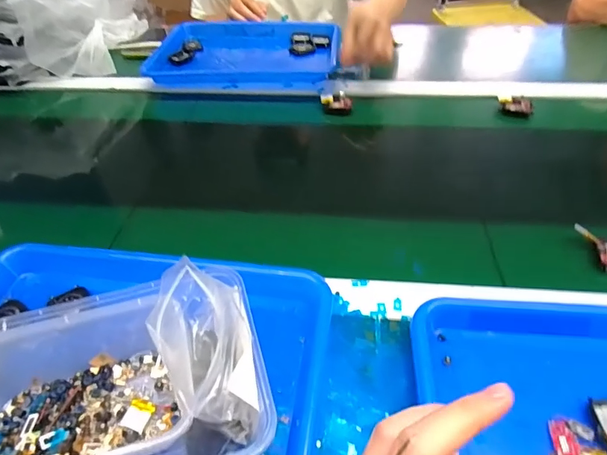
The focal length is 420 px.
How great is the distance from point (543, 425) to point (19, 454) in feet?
1.206

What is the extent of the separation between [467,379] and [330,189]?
3.153 feet

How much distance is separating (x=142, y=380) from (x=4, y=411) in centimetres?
9.7

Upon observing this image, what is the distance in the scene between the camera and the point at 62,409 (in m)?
0.308

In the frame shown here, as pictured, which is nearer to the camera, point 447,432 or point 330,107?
point 447,432

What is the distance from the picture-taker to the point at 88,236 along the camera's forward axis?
1.255 m

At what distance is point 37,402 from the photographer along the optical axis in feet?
1.032

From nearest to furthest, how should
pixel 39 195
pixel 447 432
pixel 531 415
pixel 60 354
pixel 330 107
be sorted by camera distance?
pixel 447 432, pixel 531 415, pixel 60 354, pixel 330 107, pixel 39 195

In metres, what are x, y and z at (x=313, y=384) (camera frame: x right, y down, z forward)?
(0.008, 0.118, 0.314)

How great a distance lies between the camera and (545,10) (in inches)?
86.92

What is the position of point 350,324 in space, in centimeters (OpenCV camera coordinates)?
(4.3, 8.8, 37.8)

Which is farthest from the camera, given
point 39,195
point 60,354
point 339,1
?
point 39,195

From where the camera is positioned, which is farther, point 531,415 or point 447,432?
point 531,415

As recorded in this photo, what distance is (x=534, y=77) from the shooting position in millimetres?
2374

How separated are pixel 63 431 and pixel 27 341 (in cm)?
9.3

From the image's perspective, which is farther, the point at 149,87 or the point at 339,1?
the point at 339,1

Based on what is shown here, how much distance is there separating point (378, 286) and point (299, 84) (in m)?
0.431

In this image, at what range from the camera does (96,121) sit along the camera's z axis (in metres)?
0.856

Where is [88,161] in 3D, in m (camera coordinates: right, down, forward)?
(-0.457, -0.140, 0.892)

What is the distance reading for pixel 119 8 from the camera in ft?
2.898

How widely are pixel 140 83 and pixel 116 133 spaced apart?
306 mm

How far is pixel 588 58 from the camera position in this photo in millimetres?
949

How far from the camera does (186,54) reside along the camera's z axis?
2.480ft
